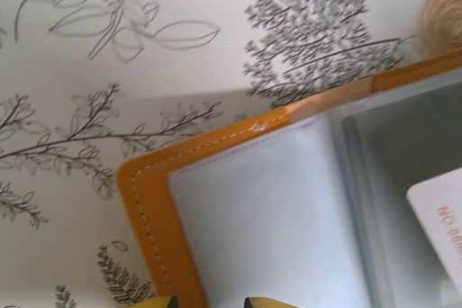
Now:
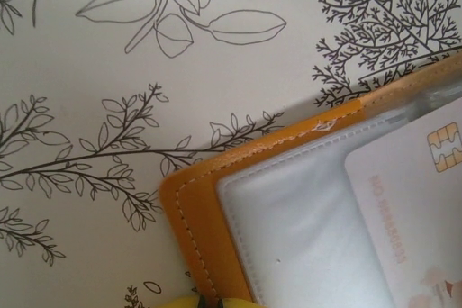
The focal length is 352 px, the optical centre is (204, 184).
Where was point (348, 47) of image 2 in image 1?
[272, 47]
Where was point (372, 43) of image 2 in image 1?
[292, 44]
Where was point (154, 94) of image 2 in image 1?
[113, 90]
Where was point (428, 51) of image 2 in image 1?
[342, 49]
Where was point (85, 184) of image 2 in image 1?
[61, 163]
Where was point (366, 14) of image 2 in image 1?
[286, 21]
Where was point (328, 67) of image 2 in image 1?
[256, 65]
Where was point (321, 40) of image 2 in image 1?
[249, 44]
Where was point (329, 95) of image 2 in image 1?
[258, 87]
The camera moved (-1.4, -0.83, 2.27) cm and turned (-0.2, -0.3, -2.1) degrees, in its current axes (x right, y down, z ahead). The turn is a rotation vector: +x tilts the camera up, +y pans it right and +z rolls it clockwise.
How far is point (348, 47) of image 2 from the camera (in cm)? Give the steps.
In image 1: (272, 47)
Lens distortion: small
Corrected for the turn = (272, 47) rotated by (0.2, 0.3, 2.1) degrees = (279, 48)
Shift in x = 279 - 348 = -69 px
Pixels from centre = 279 - 204 = 75 px
Depth = (focal length · move right - pixels from centre · move ahead) / shift = (352 · (-1.4) - 75 · 2.27) / (-69) = (-492.8 - 170.25) / (-69) = -663.05 / (-69) = 9.6 cm
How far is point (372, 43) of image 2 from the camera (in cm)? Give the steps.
In image 1: (292, 44)
Lens distortion: small
Corrected for the turn = (292, 44) rotated by (0.2, 0.3, 2.1) degrees = (299, 46)
Shift in x = 299 - 372 = -73 px
Pixels from centre = 299 - 204 = 95 px
Depth = (focal length · move right - pixels from centre · move ahead) / shift = (352 · (-1.4) - 95 · 2.27) / (-73) = (-492.8 - 215.65) / (-73) = -708.45 / (-73) = 9.7 cm
